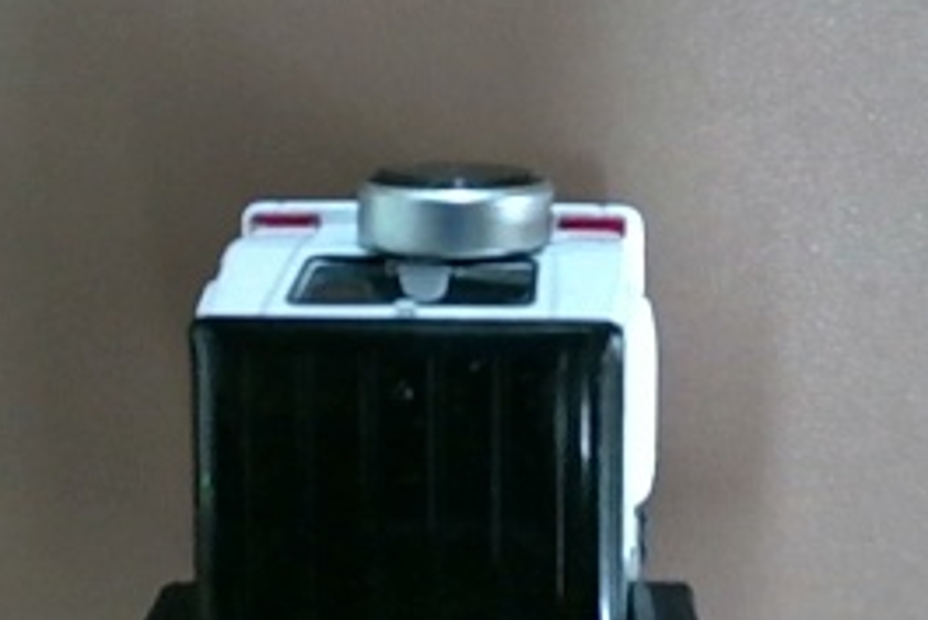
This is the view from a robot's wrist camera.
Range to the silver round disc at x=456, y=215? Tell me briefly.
The range from the camera to the silver round disc at x=456, y=215 is 13.8 cm.
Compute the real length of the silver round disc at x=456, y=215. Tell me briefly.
The longest side of the silver round disc at x=456, y=215 is approximately 2.0 cm.
